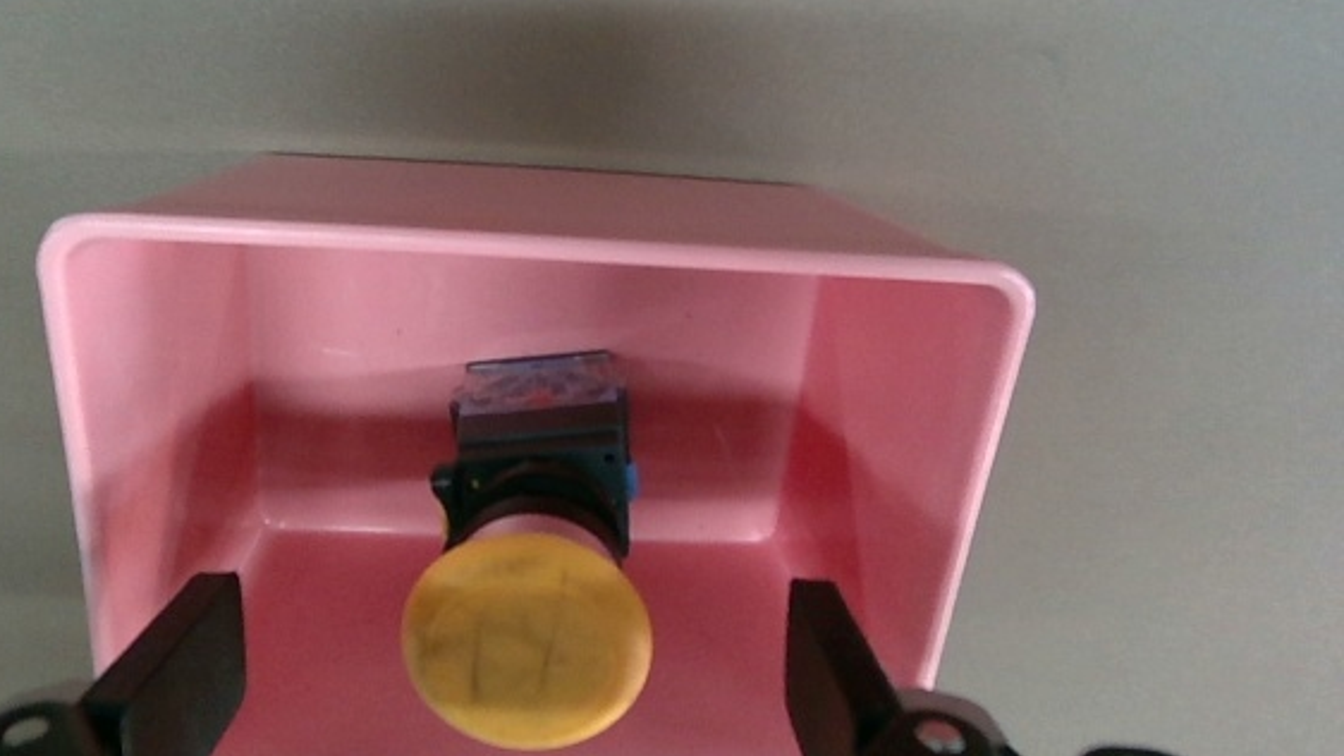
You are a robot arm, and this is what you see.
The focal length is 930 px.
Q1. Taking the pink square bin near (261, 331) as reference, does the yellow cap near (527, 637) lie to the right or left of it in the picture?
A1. right

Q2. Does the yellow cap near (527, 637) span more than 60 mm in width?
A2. nope

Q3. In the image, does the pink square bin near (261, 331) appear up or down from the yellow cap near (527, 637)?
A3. up

